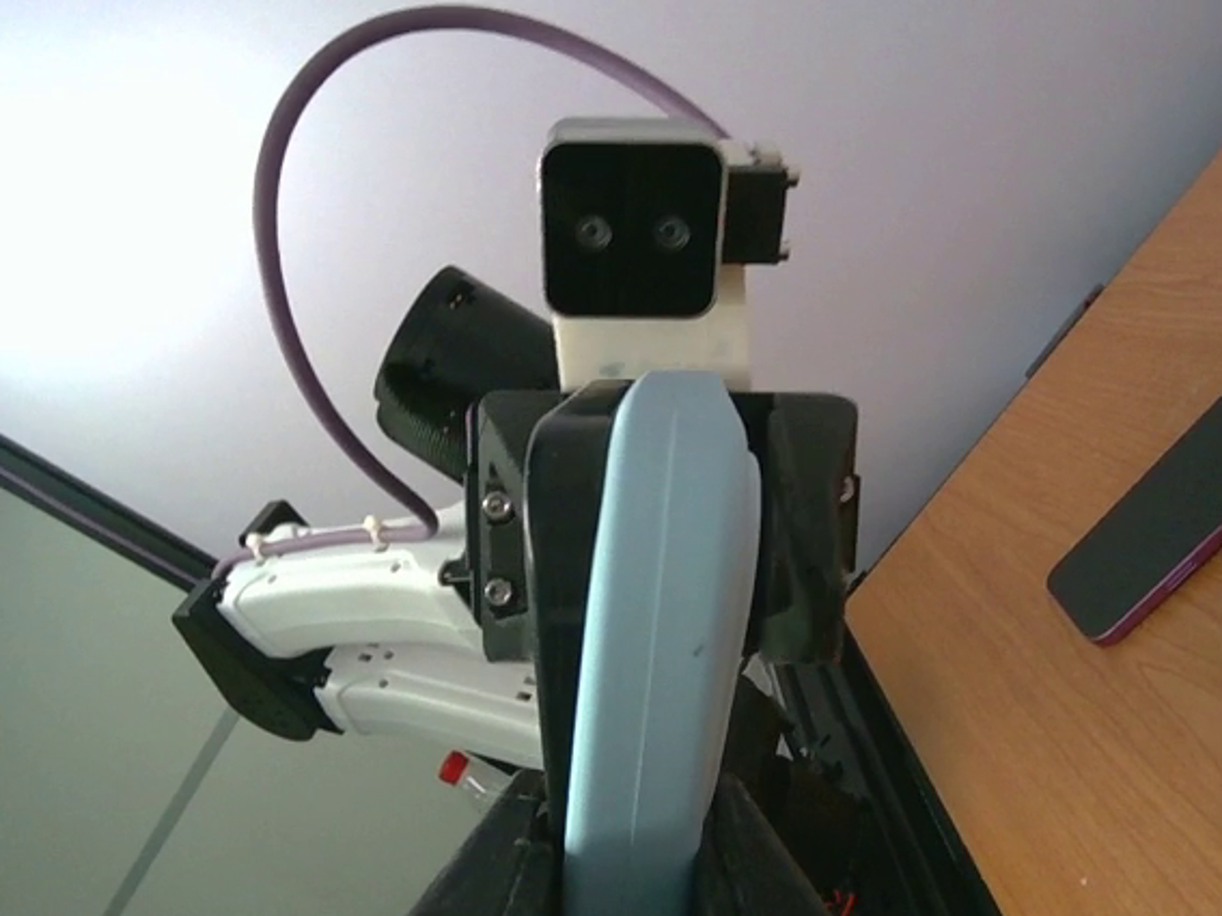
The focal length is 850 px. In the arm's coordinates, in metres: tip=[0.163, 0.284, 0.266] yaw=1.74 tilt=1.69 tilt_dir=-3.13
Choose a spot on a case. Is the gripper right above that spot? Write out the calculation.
Case: pixel (649, 649)
Going straight down, the gripper lands: below the picture
Gap right in the picture ≈ 0.022 m
Gap up in the picture ≈ -0.015 m (measured parallel to the ground, though from here the point appears above the landing spot)
Picture right, in the arm's axes = (cos(yaw), sin(yaw)) = (cos(1.74), sin(1.74)) = (-0.168, 0.986)
Picture up, in the arm's axes = (-sin(yaw), cos(yaw)) = (-0.986, -0.168)
Move = gap right × picture right + gap up × picture up = 0.022 × (-0.168, 0.986) + (-0.015) × (-0.986, -0.168) = (0.011, 0.024) m
Goal = tip + move = (0.163, 0.284) + (0.011, 0.024) = (0.174, 0.308) m
Distance to move = √(0.011² + 0.024²) = 0.026 m
Lined up (within 0.02 m)? 0.026 ≥ 0.02, so no
